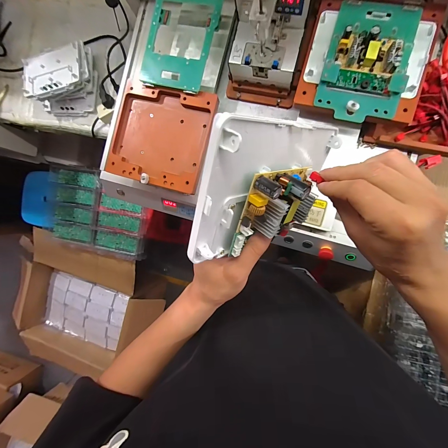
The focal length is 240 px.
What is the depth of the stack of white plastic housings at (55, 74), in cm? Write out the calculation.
Edges: (76, 41), (76, 116)
Actual size ≈ 22.8 cm
Apparent size = 116 − 41 = 75 px
Distance = focal length × actual size ÷ apparent size = 240 × 22.8 ÷ 75 = 73.0 cm
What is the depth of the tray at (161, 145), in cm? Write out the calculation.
Edges: (172, 89), (148, 184)
Actual size ≈ 20.3 cm
Apparent size = √((172 − 148)² + (184 − 89)²) = 98 px
Distance = focal length × actual size ÷ apparent size = 240 × 20.3 ÷ 98 = 49.7 cm
